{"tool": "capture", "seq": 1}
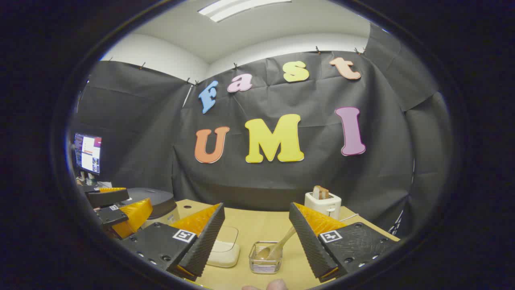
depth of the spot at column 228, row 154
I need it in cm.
90 centimeters
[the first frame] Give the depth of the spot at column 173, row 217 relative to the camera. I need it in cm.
35 centimeters
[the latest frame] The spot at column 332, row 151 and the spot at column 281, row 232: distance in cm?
51 centimeters
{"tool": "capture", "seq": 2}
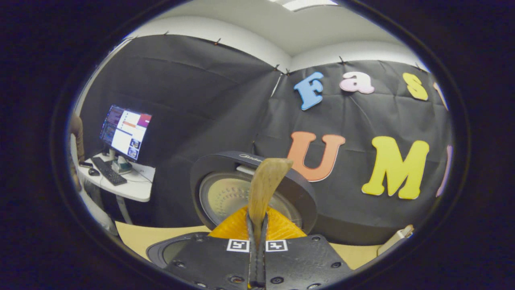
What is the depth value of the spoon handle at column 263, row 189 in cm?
11 centimeters
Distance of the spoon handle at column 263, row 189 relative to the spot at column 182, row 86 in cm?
120 centimeters
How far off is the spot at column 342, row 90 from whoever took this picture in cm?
64 centimeters
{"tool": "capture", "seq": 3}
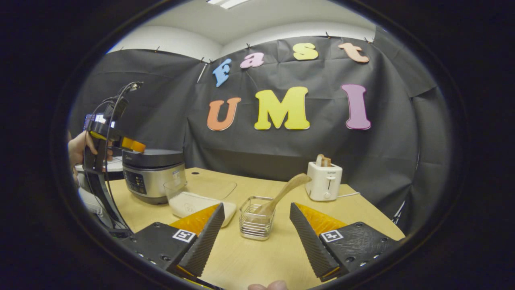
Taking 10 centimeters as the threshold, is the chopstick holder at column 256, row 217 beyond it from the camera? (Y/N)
Y
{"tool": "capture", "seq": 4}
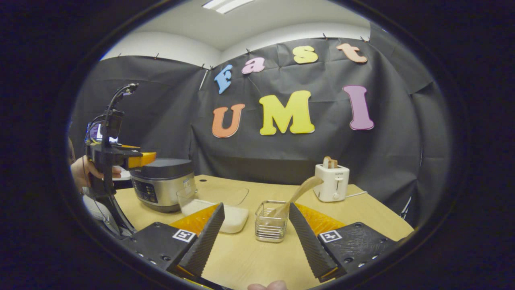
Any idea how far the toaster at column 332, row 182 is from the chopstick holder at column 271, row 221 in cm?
34 centimeters
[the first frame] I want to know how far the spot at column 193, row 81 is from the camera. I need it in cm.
144 centimeters
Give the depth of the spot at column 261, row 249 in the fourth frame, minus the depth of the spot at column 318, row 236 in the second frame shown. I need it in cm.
16 centimeters
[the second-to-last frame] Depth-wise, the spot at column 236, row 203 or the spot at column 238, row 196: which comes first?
The spot at column 236, row 203
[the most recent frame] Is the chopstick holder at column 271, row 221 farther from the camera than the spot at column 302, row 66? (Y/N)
N
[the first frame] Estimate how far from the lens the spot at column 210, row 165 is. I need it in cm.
95 centimeters
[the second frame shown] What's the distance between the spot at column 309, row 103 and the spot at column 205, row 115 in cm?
79 centimeters
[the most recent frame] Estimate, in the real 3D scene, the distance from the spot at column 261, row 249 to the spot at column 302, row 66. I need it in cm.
111 centimeters
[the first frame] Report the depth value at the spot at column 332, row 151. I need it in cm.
60 centimeters
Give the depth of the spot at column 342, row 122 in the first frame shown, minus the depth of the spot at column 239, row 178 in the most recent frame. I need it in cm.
-39 centimeters
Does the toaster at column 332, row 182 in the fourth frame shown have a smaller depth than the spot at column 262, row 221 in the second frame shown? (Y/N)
N
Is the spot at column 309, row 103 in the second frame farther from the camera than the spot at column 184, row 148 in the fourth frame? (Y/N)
N
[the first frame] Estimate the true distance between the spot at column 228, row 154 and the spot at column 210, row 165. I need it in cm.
19 centimeters
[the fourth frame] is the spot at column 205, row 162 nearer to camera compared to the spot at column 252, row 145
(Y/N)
N
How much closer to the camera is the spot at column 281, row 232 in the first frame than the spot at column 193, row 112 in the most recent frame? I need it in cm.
82 centimeters
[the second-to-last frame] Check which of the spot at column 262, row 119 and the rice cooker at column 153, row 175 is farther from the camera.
The spot at column 262, row 119
